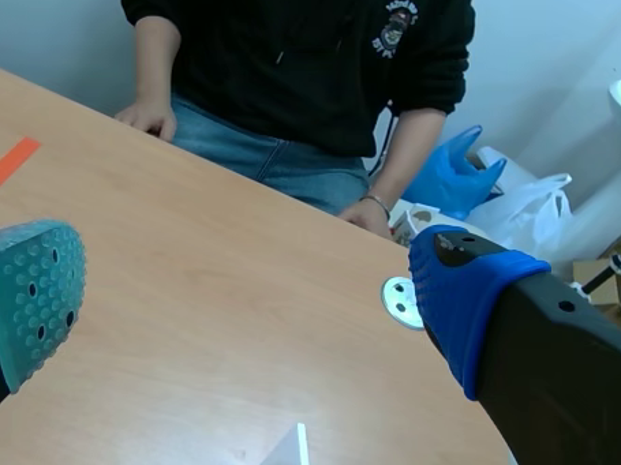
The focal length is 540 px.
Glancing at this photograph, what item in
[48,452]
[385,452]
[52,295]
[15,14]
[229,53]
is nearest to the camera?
[52,295]

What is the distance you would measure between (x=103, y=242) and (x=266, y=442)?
0.248 meters

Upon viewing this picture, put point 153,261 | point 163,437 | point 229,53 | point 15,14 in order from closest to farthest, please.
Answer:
point 163,437 < point 153,261 < point 229,53 < point 15,14

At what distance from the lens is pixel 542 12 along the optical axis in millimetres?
1756

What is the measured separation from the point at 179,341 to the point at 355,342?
0.612ft

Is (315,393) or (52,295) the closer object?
(52,295)

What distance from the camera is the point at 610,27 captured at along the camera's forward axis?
6.349 ft

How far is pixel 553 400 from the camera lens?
8.4 centimetres

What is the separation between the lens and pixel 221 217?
61.3 centimetres

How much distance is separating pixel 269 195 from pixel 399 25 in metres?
0.411

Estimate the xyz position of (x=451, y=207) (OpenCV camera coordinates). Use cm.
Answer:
(47.3, -8.3, 181.6)

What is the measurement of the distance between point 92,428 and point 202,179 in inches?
12.78

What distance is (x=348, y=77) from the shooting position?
914 millimetres

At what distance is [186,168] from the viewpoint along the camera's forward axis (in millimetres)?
644

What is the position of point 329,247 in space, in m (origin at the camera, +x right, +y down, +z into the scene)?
(0.023, 0.018, 0.651)

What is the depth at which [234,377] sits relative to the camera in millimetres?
481

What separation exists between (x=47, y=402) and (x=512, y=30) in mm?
1802

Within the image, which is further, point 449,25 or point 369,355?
point 449,25

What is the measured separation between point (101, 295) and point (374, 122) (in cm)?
68.3

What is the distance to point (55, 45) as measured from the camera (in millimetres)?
1047

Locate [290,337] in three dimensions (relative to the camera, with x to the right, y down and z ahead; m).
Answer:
(-0.021, 0.105, 0.536)

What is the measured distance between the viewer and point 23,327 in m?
0.101

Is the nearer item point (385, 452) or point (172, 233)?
point (385, 452)
